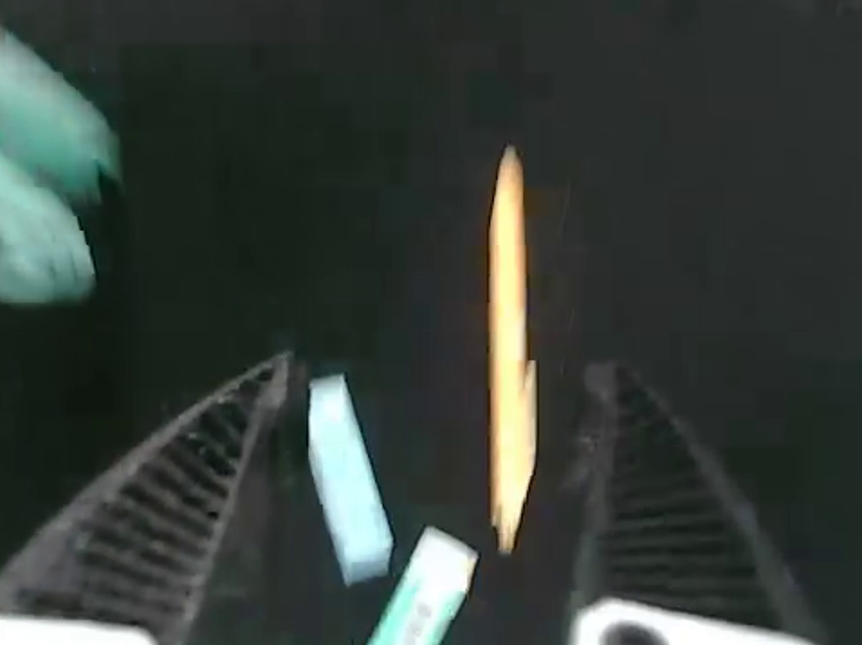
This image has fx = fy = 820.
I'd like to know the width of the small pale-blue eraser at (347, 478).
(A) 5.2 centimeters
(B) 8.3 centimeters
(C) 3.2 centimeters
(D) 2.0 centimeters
(D) 2.0 centimeters

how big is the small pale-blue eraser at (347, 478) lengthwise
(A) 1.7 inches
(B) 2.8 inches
(B) 2.8 inches

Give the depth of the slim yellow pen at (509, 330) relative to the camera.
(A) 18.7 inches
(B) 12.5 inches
(B) 12.5 inches

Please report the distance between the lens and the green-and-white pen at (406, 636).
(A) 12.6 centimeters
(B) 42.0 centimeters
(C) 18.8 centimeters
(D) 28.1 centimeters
(D) 28.1 centimeters

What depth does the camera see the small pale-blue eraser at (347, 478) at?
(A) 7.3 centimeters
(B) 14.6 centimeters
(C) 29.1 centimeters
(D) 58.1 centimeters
(C) 29.1 centimeters

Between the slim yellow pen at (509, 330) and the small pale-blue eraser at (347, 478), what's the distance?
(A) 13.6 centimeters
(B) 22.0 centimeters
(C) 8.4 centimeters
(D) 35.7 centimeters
(C) 8.4 centimeters

